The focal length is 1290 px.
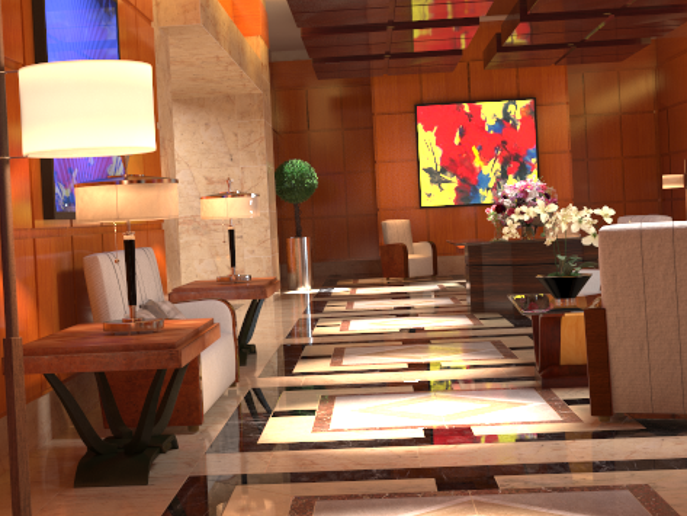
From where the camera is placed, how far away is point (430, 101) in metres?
21.5

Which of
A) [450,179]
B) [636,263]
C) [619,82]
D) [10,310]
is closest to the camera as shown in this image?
[10,310]

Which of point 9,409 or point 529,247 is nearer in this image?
point 9,409

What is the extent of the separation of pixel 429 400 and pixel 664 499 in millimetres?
2752

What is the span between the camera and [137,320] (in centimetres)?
559

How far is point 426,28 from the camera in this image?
51.2ft

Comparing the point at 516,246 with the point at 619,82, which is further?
the point at 619,82

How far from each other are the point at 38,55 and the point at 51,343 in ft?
5.88

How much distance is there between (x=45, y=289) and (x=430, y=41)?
36.4 feet

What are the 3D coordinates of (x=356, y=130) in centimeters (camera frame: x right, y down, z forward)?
(23, -235, 2371)

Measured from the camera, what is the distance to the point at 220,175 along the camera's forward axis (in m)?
16.9

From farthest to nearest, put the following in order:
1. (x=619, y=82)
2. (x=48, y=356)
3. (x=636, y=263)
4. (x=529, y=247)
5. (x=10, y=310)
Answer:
(x=619, y=82) > (x=529, y=247) > (x=636, y=263) > (x=48, y=356) > (x=10, y=310)

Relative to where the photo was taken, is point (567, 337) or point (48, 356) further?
point (567, 337)

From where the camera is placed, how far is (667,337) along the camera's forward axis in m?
6.16

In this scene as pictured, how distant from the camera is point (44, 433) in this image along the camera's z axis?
6.43 meters

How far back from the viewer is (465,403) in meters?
7.19

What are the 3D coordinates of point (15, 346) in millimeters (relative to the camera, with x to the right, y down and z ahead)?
(-743, 201, 2881)

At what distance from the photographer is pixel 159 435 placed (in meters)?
5.93

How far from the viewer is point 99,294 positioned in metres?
6.62

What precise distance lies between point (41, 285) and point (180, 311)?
1695mm

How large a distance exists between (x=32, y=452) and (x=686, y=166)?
49.8 feet

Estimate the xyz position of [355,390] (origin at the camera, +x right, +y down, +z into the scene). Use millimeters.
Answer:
(68, 811, 7931)

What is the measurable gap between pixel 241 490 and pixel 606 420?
81.6 inches
